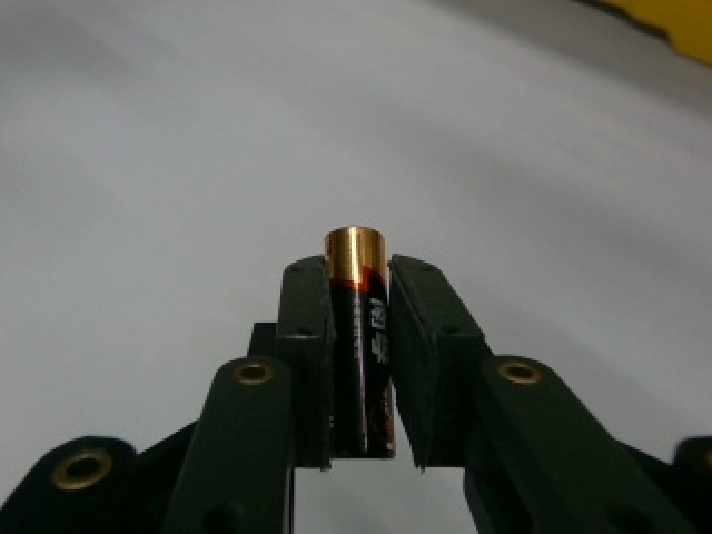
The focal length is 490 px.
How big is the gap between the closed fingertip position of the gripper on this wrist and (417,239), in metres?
0.082

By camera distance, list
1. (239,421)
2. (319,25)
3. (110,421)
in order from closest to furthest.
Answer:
(239,421)
(110,421)
(319,25)

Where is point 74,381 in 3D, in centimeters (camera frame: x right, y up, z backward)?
(-10.0, -4.1, -16.3)

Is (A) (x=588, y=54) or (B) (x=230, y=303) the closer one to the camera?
(B) (x=230, y=303)

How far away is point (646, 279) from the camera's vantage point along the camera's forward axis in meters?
0.177

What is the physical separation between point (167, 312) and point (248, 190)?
0.205 feet

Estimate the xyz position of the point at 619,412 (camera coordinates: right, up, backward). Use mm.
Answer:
(80, -45, -154)

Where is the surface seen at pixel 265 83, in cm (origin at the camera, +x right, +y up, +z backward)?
(-4.6, 9.2, -24.0)

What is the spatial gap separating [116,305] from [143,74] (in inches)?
5.45

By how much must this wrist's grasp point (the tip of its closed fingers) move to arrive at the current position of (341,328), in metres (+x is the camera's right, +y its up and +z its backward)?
(-0.003, -0.005, 0.019)

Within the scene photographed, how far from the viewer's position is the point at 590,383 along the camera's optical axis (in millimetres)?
159

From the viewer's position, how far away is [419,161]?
21.0 cm

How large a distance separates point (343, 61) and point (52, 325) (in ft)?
0.598

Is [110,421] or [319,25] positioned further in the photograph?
[319,25]

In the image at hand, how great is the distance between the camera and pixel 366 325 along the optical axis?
9.3 centimetres

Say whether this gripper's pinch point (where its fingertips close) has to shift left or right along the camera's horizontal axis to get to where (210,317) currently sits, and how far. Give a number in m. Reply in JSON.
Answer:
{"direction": "left", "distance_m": 0.054}

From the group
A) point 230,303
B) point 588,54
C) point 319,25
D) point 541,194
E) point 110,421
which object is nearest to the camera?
point 110,421

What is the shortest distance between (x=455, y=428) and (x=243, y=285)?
0.119 m

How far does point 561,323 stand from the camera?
17.0 cm

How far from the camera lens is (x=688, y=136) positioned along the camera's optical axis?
0.212 m

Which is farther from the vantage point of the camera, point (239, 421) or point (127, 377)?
point (127, 377)

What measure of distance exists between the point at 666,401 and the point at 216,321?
14.8 cm

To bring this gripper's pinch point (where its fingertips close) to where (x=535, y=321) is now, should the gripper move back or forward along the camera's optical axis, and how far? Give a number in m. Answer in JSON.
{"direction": "forward", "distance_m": 0.058}

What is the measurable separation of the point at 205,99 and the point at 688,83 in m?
0.224

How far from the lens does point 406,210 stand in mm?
196

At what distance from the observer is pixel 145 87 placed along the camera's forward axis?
242 millimetres

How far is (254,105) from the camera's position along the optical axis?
23.2 cm
